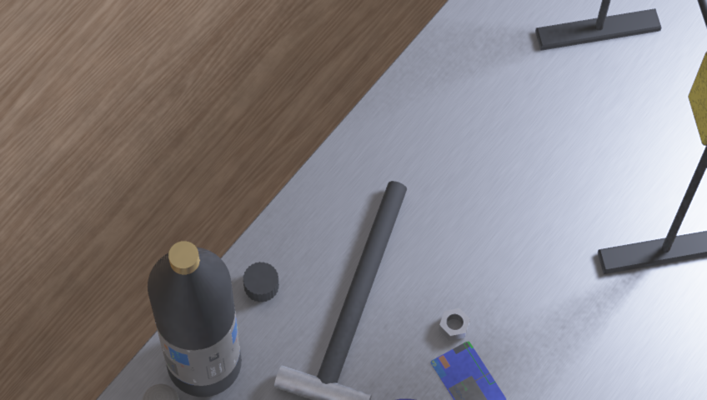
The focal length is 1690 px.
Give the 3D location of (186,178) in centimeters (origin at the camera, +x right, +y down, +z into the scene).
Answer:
(-28.7, -3.6, 289.3)

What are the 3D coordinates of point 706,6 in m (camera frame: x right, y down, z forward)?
(0.362, -0.199, 1.731)

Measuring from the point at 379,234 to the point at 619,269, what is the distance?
29.1 cm

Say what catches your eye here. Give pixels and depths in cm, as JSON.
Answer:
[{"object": "cap", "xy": [261, 282], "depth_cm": 199.7}, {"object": "hammer", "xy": [348, 312], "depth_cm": 198.1}]

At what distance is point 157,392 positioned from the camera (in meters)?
1.917

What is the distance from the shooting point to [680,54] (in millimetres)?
2168

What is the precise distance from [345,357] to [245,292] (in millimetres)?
150

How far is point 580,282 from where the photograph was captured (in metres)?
2.028

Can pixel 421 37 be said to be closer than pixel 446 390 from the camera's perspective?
No

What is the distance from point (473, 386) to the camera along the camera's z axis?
1.969m

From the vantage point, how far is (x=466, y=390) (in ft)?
6.452

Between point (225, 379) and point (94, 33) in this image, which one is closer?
point (225, 379)

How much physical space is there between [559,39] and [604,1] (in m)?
0.085

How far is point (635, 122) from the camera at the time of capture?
2.124 m

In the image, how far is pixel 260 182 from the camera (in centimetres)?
289.1

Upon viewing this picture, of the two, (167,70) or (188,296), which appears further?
(167,70)

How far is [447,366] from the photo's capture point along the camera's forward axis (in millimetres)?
1979

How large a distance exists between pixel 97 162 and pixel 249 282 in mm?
974
